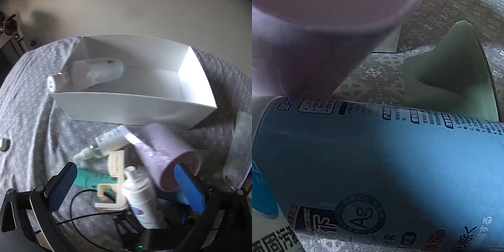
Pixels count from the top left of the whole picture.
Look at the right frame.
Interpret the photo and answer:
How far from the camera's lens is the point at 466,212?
79mm

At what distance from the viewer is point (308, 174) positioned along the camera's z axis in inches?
2.90

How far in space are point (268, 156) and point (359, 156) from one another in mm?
25

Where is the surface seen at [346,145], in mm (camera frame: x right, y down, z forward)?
(-9, 5, 76)

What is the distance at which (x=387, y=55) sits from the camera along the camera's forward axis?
0.217 m

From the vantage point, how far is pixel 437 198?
0.077m

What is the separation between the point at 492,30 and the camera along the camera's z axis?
308 millimetres

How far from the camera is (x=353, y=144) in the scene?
7.7 cm

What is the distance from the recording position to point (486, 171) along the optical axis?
8.0 cm

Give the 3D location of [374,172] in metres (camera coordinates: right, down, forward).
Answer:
(-0.001, 0.013, 0.075)

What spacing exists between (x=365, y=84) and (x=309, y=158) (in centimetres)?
11.8

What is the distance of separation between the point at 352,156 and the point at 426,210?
2.7cm

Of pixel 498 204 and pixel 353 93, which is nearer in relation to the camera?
pixel 498 204

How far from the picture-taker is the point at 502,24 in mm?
331

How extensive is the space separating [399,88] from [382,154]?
4.53 inches
